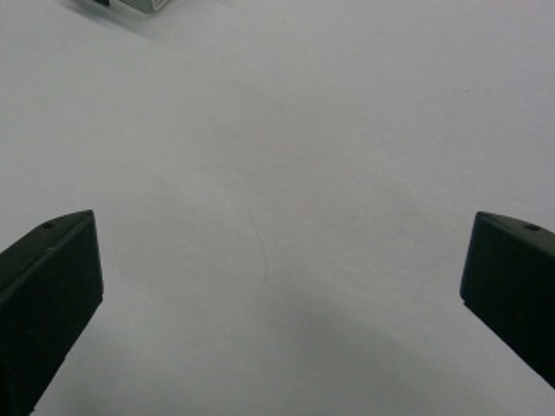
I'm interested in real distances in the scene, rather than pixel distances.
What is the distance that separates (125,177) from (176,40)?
0.292 ft

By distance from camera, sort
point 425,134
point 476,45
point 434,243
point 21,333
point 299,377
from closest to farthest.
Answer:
1. point 21,333
2. point 299,377
3. point 434,243
4. point 425,134
5. point 476,45

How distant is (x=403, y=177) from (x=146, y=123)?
125 mm

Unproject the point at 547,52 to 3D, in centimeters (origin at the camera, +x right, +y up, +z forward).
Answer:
(14.3, 8.3, 21.3)

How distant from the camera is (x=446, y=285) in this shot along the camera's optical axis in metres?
0.157

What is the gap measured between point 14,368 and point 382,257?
0.441 feet

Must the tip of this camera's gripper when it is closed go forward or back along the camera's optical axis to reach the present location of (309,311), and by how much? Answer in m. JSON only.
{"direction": "forward", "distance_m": 0.037}

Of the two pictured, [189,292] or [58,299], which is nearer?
[58,299]

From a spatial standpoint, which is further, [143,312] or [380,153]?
[380,153]

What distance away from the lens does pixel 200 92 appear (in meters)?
0.192

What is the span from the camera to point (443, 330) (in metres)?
0.150

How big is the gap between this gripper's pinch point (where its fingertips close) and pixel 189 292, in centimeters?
5.7

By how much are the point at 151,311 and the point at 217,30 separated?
6.17 inches

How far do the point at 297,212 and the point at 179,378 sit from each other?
0.082m

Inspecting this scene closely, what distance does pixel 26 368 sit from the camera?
0.059 metres

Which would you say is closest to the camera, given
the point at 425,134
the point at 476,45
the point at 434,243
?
the point at 434,243

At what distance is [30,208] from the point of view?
160mm

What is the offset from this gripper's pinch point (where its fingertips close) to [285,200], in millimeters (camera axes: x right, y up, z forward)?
(4, 10, 56)

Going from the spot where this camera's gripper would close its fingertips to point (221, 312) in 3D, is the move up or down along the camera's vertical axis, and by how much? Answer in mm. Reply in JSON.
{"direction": "down", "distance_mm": 35}

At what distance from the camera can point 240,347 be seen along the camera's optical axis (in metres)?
0.142

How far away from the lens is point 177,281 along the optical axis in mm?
151

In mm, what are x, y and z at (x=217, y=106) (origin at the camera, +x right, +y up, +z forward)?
(-30, 51, 189)

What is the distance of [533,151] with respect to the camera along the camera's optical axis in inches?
7.32

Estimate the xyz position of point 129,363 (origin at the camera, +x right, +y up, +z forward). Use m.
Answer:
(-0.056, -0.059, 0.137)

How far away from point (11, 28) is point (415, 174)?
23.8 cm

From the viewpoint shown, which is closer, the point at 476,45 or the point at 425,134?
the point at 425,134

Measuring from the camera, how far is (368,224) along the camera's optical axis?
16.6 centimetres
